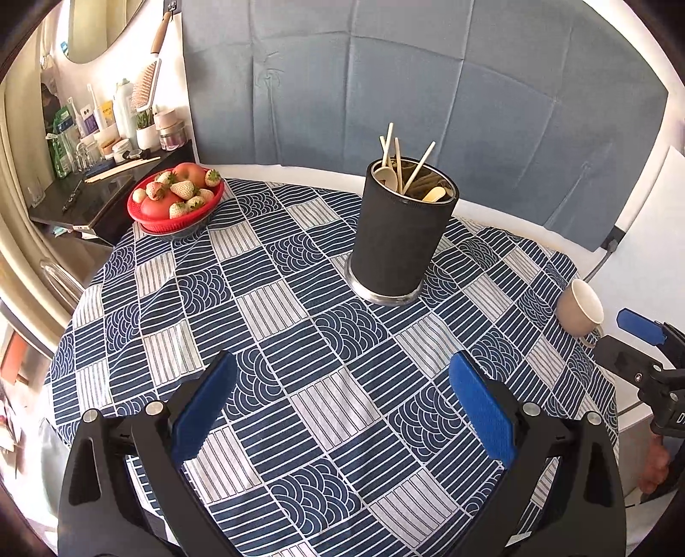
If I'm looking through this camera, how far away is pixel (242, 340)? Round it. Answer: 12 inches.
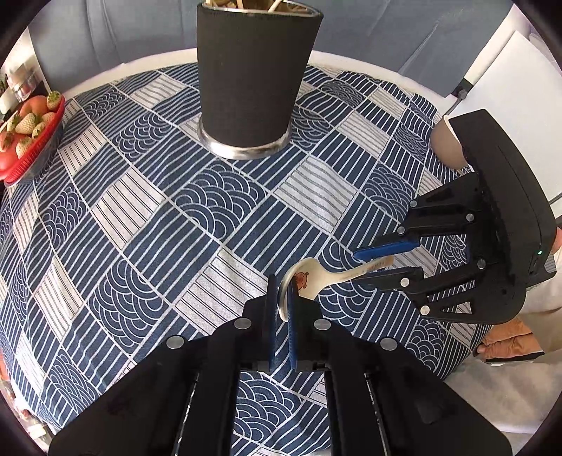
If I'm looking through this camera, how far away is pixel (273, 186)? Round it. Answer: 9 inches.
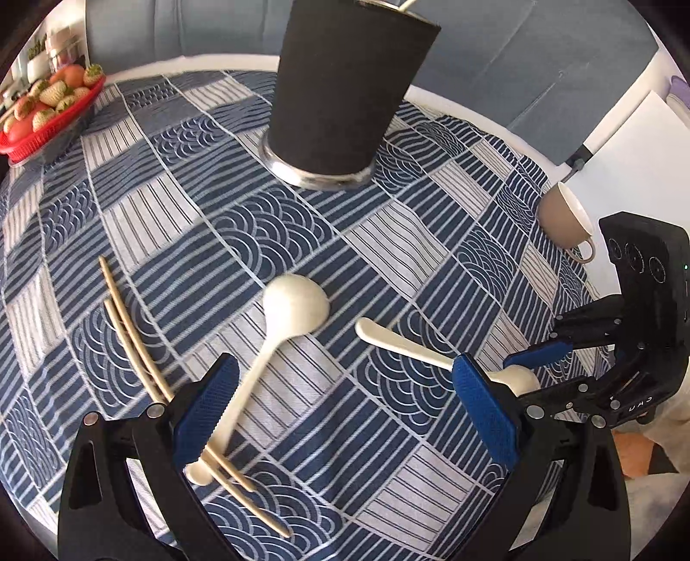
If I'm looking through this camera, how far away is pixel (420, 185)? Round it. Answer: 10 inches.
